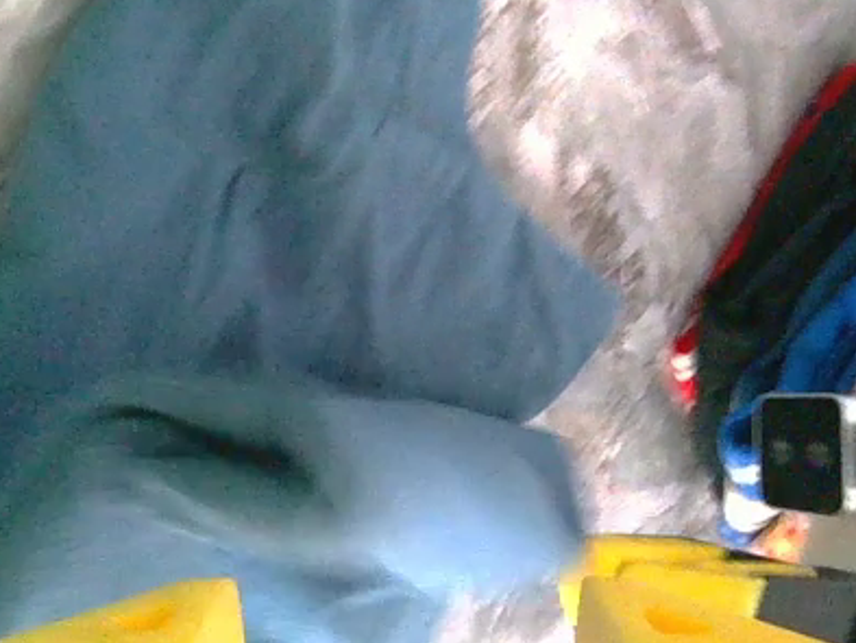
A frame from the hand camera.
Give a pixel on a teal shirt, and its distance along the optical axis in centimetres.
(255, 216), 20 centimeters
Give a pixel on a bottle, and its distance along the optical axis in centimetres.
no bottle visible
